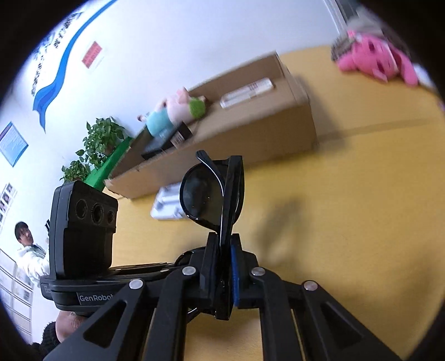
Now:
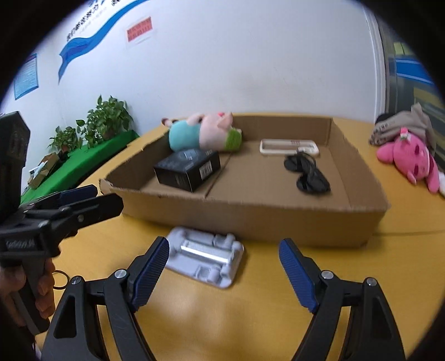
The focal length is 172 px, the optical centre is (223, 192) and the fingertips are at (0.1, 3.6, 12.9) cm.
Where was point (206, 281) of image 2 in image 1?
[181, 216]
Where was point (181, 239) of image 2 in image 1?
[163, 194]
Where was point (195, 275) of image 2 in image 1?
[174, 215]
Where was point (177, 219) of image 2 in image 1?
[159, 182]
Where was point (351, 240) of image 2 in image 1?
[300, 143]
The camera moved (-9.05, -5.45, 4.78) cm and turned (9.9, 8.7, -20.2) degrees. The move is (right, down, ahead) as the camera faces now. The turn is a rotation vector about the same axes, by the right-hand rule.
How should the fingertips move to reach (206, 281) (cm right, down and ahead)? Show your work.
Same point in image 1: (181, 216)
Lens distortion: significant, but it mostly cancels in the depth
Without the rotation = (181, 216) rotated by (-9.9, -8.7, 20.2) degrees = (139, 226)
Parallax in x = 139 - 206 = -67 px
Pixels from centre = 139 - 223 = -84 px
Depth = (focal length * move right - pixels from centre * move ahead) / parallax = (172 * (-9.05) - (-84) * 4.78) / (-67) = (-1556.6 - (-401.52)) / (-67) = -1155.08 / (-67) = 17.2 cm
Right of the camera ≈ -1.9 cm
Down from the camera ≈ 9.8 cm
From the fingertips = (right, down, depth) - fingertips = (-1.9, 9.8, 17.2) - (0.1, 3.6, 12.9) = (-2.0, 6.2, 4.3) cm
Between the fingers? no
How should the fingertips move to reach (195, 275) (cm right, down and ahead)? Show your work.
Same point in image 1: (174, 215)
Lens distortion: small
Without the rotation = (174, 215) rotated by (-9.9, -8.7, 20.2) degrees = (132, 223)
Parallax in x = 132 - 195 = -63 px
Pixels from centre = 132 - 223 = -91 px
Depth = (focal length * move right - pixels from centre * move ahead) / parallax = (172 * (-9.05) - (-91) * 4.78) / (-63) = (-1556.6 - (-434.98)) / (-63) = -1121.62 / (-63) = 17.8 cm
Right of the camera ≈ -3.2 cm
Down from the camera ≈ 9.4 cm
From the fingertips = (right, down, depth) - fingertips = (-3.2, 9.4, 17.8) - (0.1, 3.6, 12.9) = (-3.3, 5.8, 4.9) cm
Between the fingers? no
